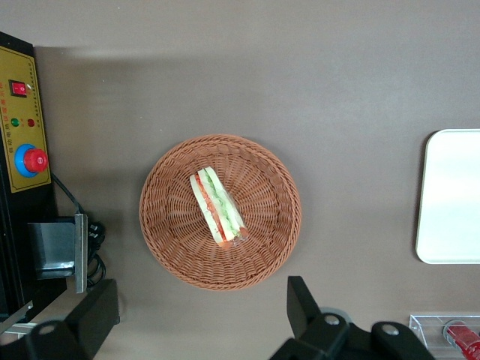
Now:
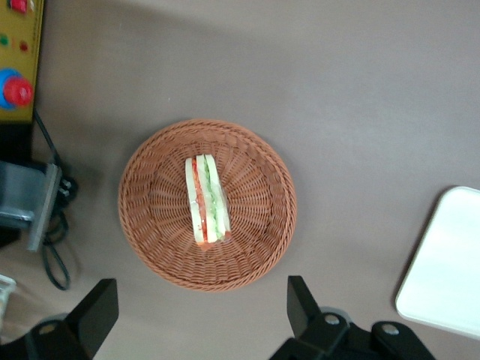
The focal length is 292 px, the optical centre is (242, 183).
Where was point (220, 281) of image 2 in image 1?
[250, 276]
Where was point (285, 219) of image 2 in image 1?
[290, 204]
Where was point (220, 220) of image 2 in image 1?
[233, 218]
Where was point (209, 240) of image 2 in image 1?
[228, 238]
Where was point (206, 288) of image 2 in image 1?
[239, 285]
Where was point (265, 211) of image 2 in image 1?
[271, 202]
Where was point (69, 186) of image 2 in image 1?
[97, 229]
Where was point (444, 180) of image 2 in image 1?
[424, 129]
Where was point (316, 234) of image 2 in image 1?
[324, 210]
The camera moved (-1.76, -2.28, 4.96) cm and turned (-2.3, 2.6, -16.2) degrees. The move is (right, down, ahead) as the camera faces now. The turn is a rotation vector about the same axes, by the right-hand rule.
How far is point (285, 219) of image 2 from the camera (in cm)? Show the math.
Same point in image 1: (290, 204)
Lens distortion: small
With the camera's turn undone = (290, 204) rotated by (2.3, -2.6, 16.2) degrees = (270, 203)
Parallax in y = 203 - 219 = -16 px
Pixels from centre = 203 - 183 = 20 px
Depth = (focal length × move down - pixels from centre × move ahead) / parallax = (292 × (-2.28) - 20 × 4.96) / (-16) = (-665.76 - 99.2) / (-16) = -764.96 / (-16) = 47.8 cm
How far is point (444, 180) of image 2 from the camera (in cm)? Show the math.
Same point in image 1: (424, 129)
Lens distortion: small
With the camera's turn undone = (424, 129) rotated by (2.3, -2.6, 16.2) degrees = (416, 169)
Parallax in x = 416 - 444 = -28 px
Pixels from centre = 416 - 242 = 174 px
Depth = (focal length × move right - pixels from centre × move ahead) / parallax = (292 × (-1.76) - 174 × 4.96) / (-28) = (-513.92 - 863.04) / (-28) = -1376.96 / (-28) = 49.2 cm
